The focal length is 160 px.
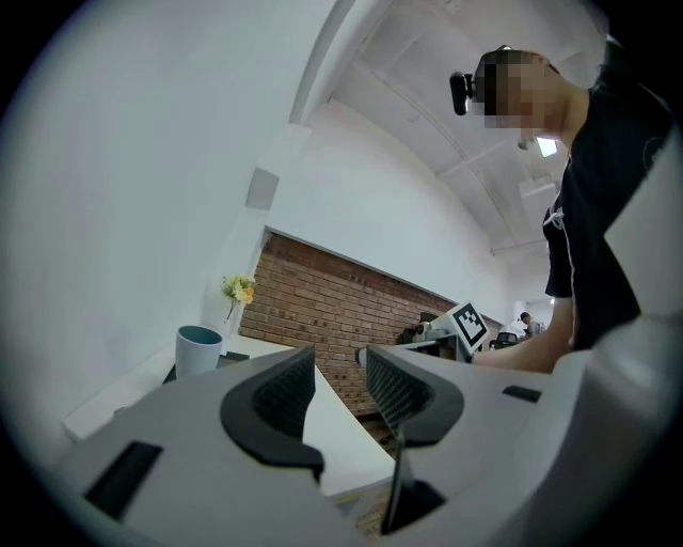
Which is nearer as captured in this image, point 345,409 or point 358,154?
point 345,409

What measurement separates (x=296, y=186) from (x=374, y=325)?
1.192 m

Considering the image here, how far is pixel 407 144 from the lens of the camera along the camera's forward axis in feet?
4.881

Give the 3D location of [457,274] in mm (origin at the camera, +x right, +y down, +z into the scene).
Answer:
(1398, 9, 1694)

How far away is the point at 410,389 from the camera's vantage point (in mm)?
65

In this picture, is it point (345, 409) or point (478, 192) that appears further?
point (478, 192)

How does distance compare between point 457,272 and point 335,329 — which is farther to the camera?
point 457,272

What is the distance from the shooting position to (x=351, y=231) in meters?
1.105

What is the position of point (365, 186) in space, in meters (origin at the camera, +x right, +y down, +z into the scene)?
(0.196, -0.694, 1.187)

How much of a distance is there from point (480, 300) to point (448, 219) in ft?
4.642

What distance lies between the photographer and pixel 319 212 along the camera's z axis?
101.2 cm

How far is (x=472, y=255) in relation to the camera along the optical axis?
1.940m

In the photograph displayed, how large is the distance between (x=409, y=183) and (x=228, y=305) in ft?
5.914

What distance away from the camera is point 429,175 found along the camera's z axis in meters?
1.641

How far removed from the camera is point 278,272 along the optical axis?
3.275 ft

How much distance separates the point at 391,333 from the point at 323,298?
71.6cm

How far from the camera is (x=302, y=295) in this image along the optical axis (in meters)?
1.055

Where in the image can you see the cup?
(199, 349)
